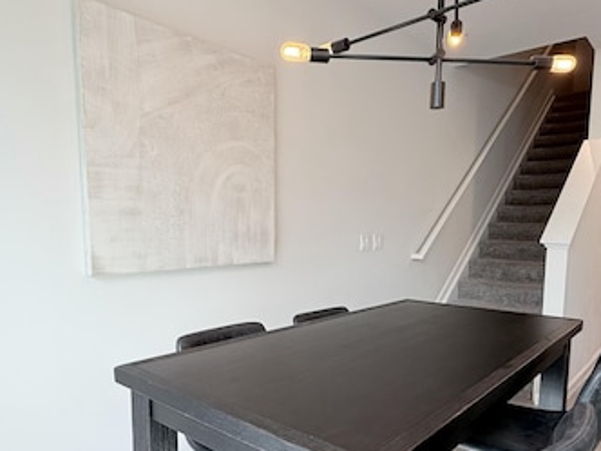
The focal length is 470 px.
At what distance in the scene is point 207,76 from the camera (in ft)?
7.15

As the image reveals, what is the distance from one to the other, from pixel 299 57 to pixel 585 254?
277 centimetres

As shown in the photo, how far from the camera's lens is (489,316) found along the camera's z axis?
1.98 metres

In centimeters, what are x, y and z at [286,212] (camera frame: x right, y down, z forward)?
(-7, -5, 265)

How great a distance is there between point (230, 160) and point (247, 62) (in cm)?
48

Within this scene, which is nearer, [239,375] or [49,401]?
[239,375]

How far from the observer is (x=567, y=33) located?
3593 millimetres

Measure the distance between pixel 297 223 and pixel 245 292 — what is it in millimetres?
537

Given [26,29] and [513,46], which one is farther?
[513,46]

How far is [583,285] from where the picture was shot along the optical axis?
3.46 m

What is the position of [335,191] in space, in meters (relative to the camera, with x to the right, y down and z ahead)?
(0.22, -0.19, 2.98)

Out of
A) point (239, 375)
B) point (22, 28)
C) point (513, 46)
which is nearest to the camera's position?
point (239, 375)

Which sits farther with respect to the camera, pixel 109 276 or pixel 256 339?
pixel 109 276

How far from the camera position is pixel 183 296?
2.14 meters

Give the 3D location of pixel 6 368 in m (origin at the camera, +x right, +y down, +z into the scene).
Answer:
(-1.03, 0.51, 1.60)

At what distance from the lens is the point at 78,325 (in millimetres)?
1786

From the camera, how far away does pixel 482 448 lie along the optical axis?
4.67 ft

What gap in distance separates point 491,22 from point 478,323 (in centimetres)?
239

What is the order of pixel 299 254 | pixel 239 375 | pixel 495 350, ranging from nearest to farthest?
pixel 239 375, pixel 495 350, pixel 299 254

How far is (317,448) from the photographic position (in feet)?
2.56

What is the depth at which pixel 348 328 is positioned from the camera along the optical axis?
1744 mm

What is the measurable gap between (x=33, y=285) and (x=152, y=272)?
469mm

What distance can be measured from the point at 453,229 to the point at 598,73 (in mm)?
1616
